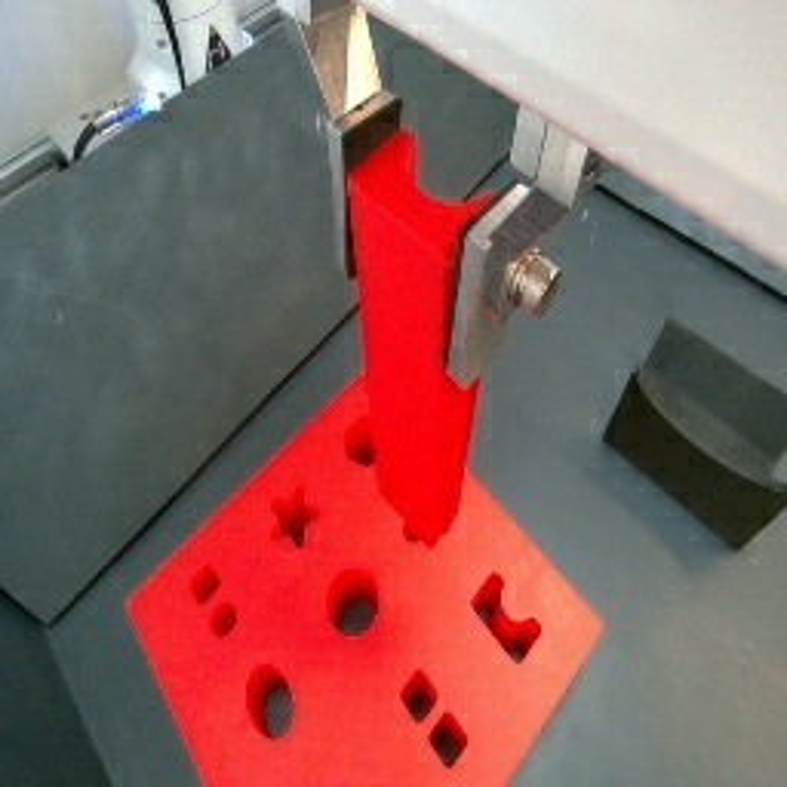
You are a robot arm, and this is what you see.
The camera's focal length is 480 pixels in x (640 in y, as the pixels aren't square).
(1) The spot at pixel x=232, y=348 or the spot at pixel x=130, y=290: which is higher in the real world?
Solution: spot at pixel x=130, y=290
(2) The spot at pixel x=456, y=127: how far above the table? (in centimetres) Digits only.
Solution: 5.2
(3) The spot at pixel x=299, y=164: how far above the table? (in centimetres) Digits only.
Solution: 9.3
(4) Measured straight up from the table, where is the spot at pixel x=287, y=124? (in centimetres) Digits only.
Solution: 11.7
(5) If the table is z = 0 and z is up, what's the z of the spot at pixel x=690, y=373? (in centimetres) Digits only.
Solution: 1.7
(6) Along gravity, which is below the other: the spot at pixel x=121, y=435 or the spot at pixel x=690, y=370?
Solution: spot at pixel x=690, y=370
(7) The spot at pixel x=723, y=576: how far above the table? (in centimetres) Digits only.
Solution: 0.0
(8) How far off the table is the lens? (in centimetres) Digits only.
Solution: 36.9
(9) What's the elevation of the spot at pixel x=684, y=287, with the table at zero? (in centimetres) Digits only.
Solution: 0.0
